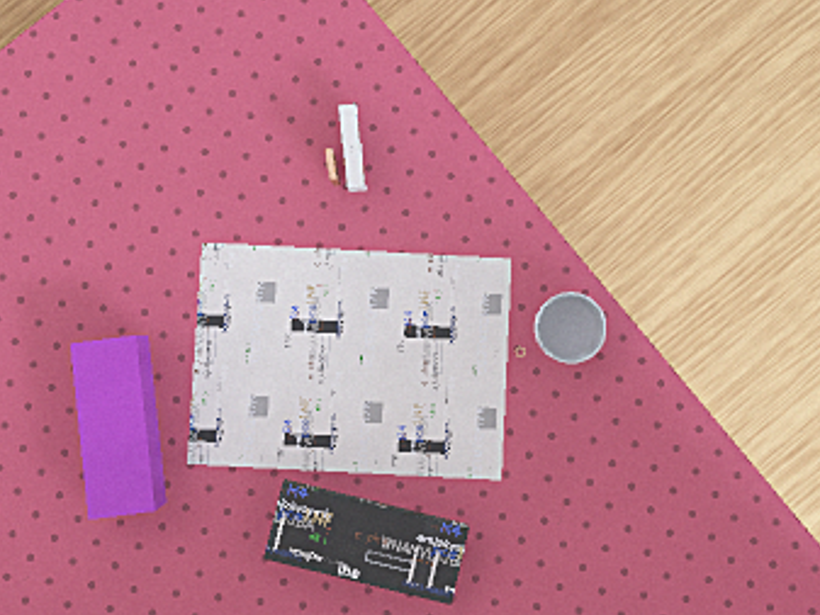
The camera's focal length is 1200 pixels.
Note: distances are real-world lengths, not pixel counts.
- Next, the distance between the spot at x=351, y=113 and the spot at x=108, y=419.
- Around 357 mm
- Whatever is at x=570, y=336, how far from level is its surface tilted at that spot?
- Around 0°
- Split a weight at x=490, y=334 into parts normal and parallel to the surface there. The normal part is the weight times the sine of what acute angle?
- Around 90°
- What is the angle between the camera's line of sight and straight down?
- Around 1°
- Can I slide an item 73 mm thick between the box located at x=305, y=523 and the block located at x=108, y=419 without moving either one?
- Yes
